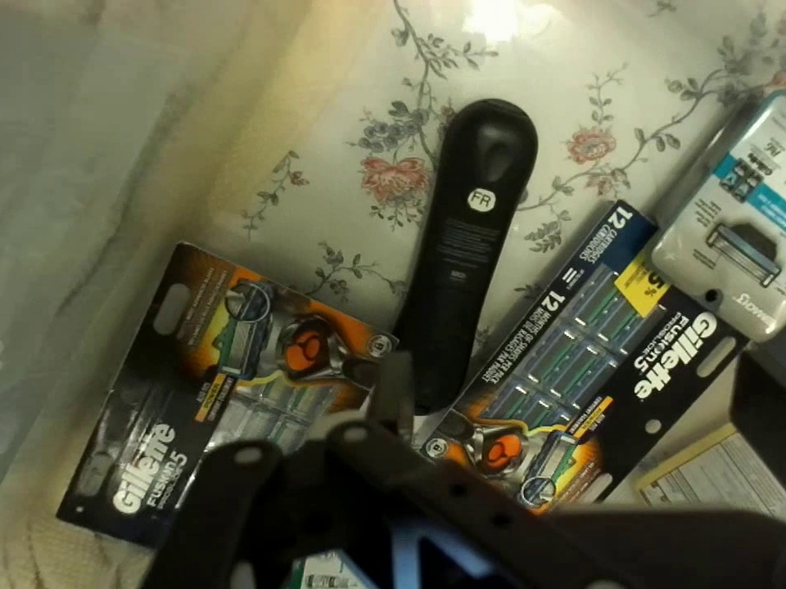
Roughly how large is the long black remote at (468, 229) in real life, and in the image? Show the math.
Actual span ≈ 18.9 cm
Edges: (421, 414), (501, 101)
Span in pixels = √((501 − 421)² + (414 − 101)²) = 323 px
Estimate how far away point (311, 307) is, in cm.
33.8
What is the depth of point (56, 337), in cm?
31.0
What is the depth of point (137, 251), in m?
0.302
